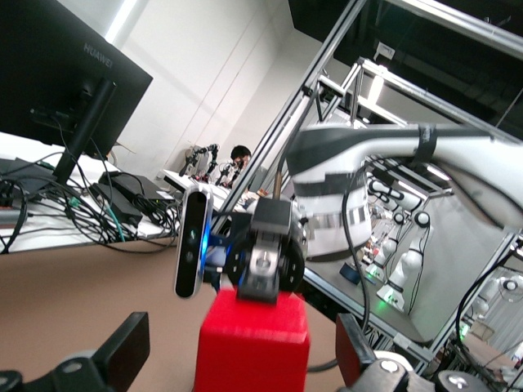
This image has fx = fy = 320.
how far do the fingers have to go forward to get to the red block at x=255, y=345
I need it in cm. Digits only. 4.2
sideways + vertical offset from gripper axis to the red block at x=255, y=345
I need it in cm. right by 0.4 and down by 3.8
